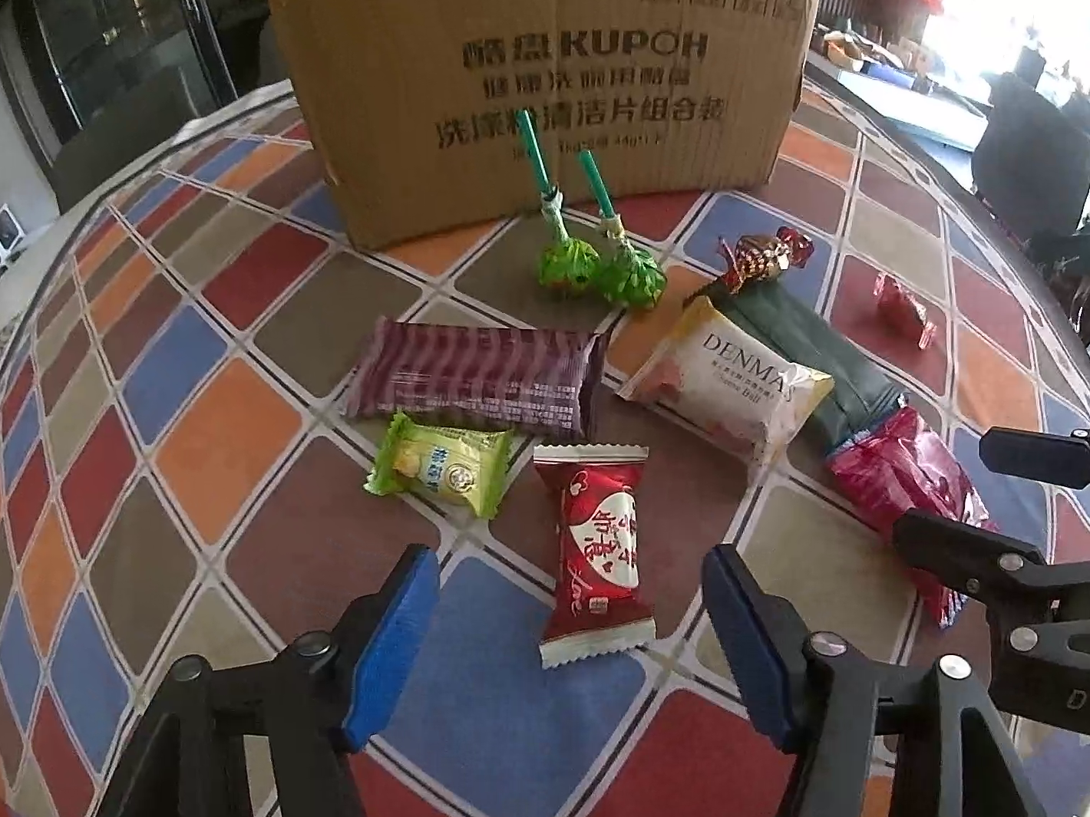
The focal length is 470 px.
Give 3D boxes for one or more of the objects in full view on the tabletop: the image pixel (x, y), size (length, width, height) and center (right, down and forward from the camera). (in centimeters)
red candy packet: [599, 610], [6.2, 3.3, 2.0], [1.4, 4.1, 12.9] cm
beige snack packet: [752, 400], [5.7, 4.1, 2.9], [6.0, -0.7, 14.8] cm
yellow green candy packet: [470, 467], [4.2, 2.7, 1.6], [-3.4, 1.8, 14.8] cm
green wrapped lollipop: [632, 277], [3.8, 1.9, 4.7], [2.6, -5.6, 16.9] cm
green wrapped lollipop: [569, 265], [4.6, 2.1, 6.5], [0.0, -7.1, 16.9] cm

